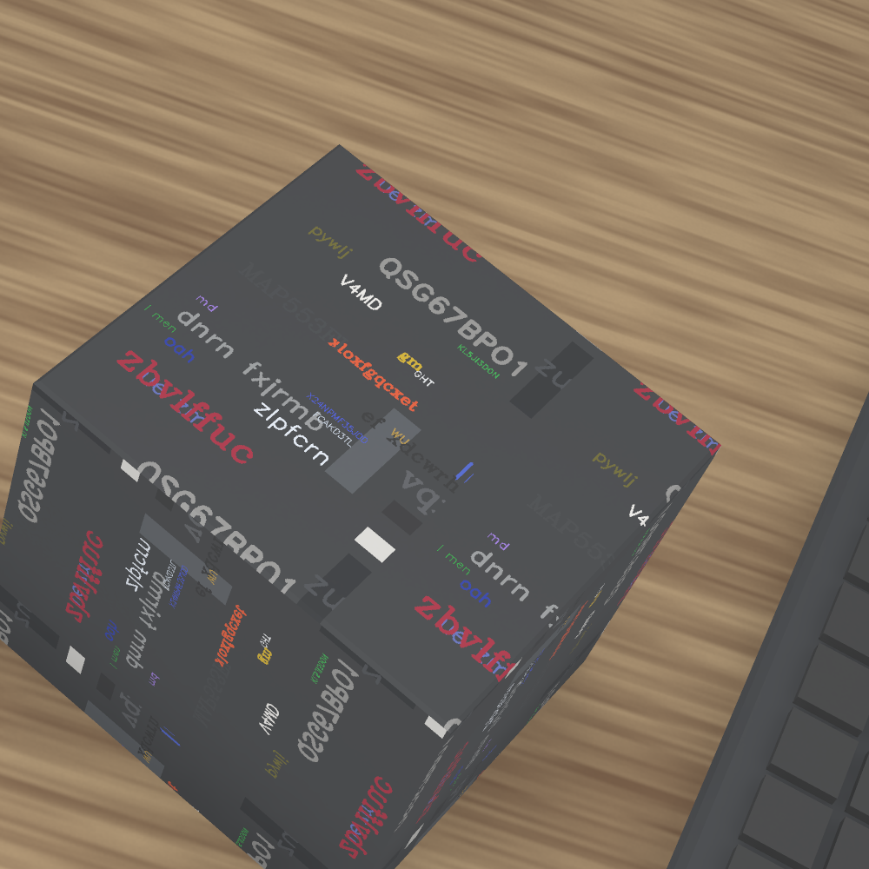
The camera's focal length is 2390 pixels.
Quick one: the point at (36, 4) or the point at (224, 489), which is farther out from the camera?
the point at (36, 4)
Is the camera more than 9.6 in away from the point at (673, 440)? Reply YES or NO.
YES
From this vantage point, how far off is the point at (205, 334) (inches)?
17.6 in
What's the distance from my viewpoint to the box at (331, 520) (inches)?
16.9 in
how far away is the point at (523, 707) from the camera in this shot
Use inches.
19.2 in
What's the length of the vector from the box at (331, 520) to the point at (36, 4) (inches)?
9.0 in
